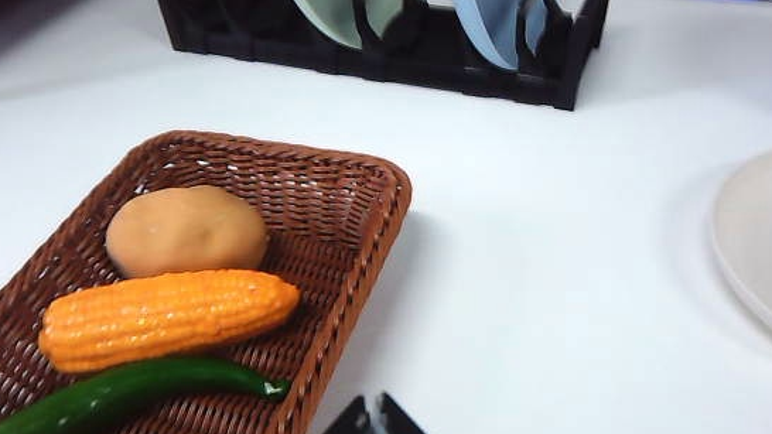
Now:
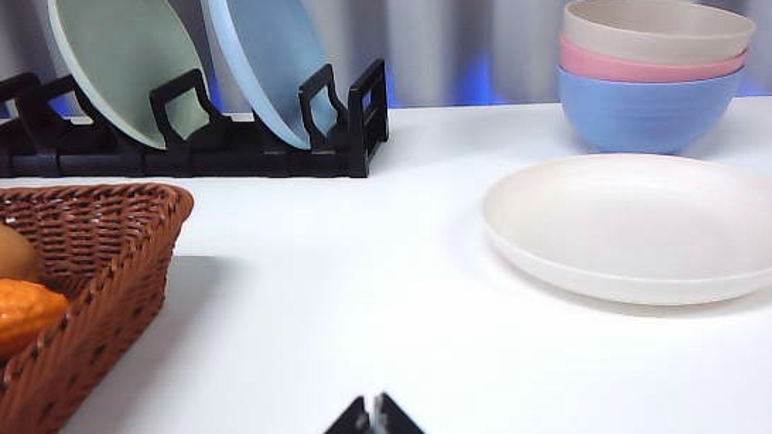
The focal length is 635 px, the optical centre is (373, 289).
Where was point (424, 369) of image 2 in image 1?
[627, 415]
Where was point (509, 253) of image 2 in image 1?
[738, 288]
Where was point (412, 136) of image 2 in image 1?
[629, 43]
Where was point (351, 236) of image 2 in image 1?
[554, 204]
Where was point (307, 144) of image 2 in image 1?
[513, 66]
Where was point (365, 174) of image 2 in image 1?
[572, 106]
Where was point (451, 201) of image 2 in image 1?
[670, 166]
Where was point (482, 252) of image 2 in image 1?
[700, 256]
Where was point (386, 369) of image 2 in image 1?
[588, 406]
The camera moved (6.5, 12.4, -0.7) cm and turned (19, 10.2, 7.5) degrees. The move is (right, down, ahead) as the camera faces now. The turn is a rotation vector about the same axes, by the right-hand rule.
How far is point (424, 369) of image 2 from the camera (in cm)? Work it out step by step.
Match in image 1: (627, 415)
Lens distortion: small
Corrected for the turn = (627, 415) rotated by (-19, -10.2, -7.5) degrees = (554, 612)
Shift in y = 612 - 369 = 243 px
Pixels from centre = 612 - 289 = 323 px
Depth = (focal length * move down - pixels from centre * move ahead) / shift = (635 * 12.4 - 323 * (-0.7)) / 243 = (7874 - (-226.1)) / 243 = 8100.1 / 243 = 33.3 cm
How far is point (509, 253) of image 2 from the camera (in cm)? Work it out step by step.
Match in image 1: (738, 288)
Lens distortion: small
Corrected for the turn = (738, 288) rotated by (-19, -10.2, -7.5) degrees = (622, 457)
Shift in y = 457 - 253 = 204 px
Pixels from centre = 457 - 289 = 168 px
Depth = (focal length * move down - pixels from centre * move ahead) / shift = (635 * 12.4 - 168 * (-0.7)) / 204 = (7874 - (-117.6)) / 204 = 7991.6 / 204 = 39.2 cm
